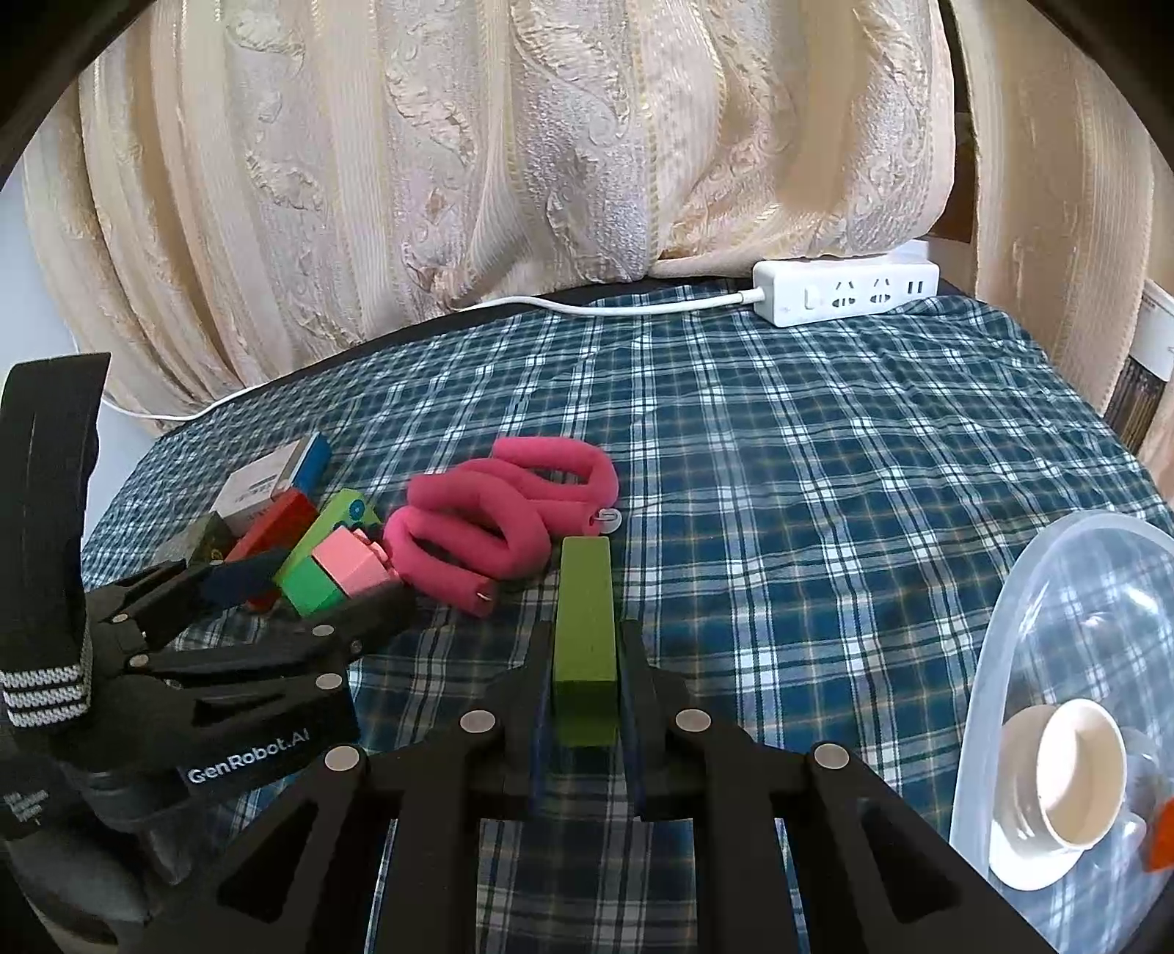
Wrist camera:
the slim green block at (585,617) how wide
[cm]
Somewhere near 1.5 cm.
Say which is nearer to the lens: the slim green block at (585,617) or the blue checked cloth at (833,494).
Should be the slim green block.
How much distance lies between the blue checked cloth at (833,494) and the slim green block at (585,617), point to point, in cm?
Around 12.6 cm, point to point.
